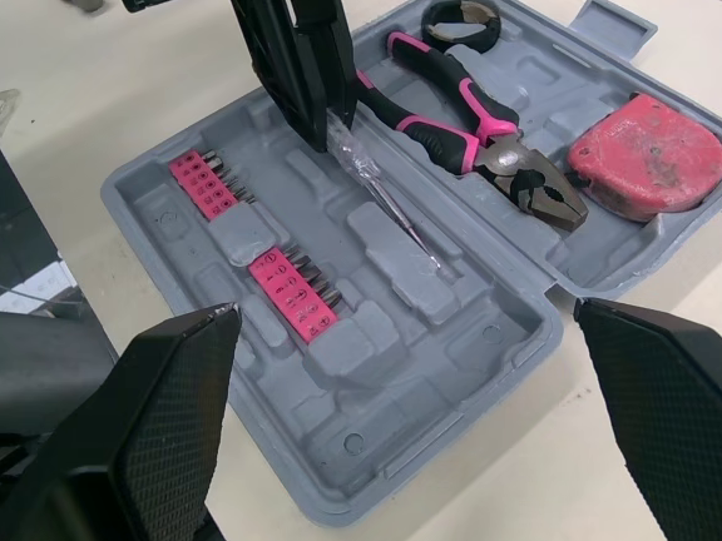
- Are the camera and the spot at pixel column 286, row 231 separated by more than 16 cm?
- Yes
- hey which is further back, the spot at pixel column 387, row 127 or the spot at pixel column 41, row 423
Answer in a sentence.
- The spot at pixel column 41, row 423 is the more distant one.
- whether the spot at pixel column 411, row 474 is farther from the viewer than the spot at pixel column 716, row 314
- No
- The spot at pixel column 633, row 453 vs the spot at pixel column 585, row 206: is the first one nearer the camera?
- Yes
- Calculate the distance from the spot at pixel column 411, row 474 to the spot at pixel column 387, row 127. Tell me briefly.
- ~16.8 cm
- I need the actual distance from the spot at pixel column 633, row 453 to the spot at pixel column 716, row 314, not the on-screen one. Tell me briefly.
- Around 15.5 cm, point to point.
